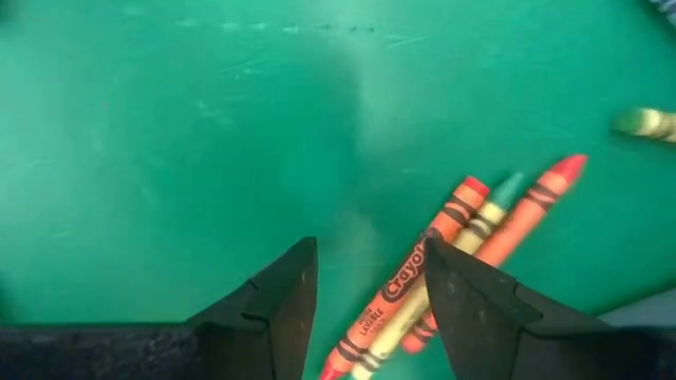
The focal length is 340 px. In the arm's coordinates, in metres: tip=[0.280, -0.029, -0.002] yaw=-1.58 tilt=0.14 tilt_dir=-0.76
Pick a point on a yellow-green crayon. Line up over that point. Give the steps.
Yellow-green crayon: pixel (644, 121)
Where the gripper would land: (369, 245)
Error right in the picture ≈ 0.088 m
Error up in the picture ≈ 0.040 m
Picture right, in the arm's axes = (cos(yaw), sin(yaw)) = (cos(-1.58), sin(-1.58)) = (-0.009, -1.000)
Picture up, in the arm's axes = (-sin(yaw), cos(yaw)) = (1.000, -0.009)
Move = error right · picture right + error up · picture up = 0.088 · (-0.009, -1.000) + 0.040 · (1.000, -0.009) = (0.039, -0.088) m
New position = tip + move = (0.280, -0.029) + (0.039, -0.088) = (0.319, -0.117) m
Length of the move = √(0.039² + (-0.088)²) = 0.096 m
Lined up before the move (within 0.02 m)? 0.096 ≥ 0.02, so no
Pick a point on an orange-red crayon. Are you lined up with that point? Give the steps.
Orange-red crayon: pixel (470, 193)
Where the gripper would land: (369, 245)
Error right in the picture ≈ 0.032 m
Error up in the picture ≈ 0.017 m
Picture right, in the arm's axes = (cos(yaw), sin(yaw)) = (cos(-1.58), sin(-1.58)) = (-0.009, -1.000)
Picture up, in the arm's axes = (-sin(yaw), cos(yaw)) = (1.000, -0.009)
Move = error right · picture right + error up · picture up = 0.032 · (-0.009, -1.000) + 0.017 · (1.000, -0.009) = (0.017, -0.032) m
New position = tip + move = (0.280, -0.029) + (0.017, -0.032) = (0.297, -0.061) m
Length of the move = √(0.017² + (-0.032)²) = 0.036 m
Lined up (within 0.02 m)? 0.036 ≥ 0.02, so no
